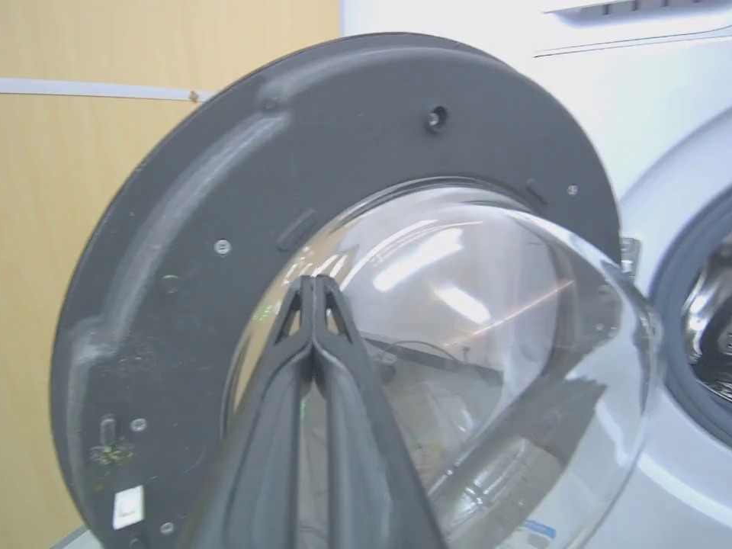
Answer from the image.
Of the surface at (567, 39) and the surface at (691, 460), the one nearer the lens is the surface at (567, 39).
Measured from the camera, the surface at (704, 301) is 41.2 cm away.
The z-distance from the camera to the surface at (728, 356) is 42.2 cm.
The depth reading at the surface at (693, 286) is 41.0 cm.
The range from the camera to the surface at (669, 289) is 41.2 cm.
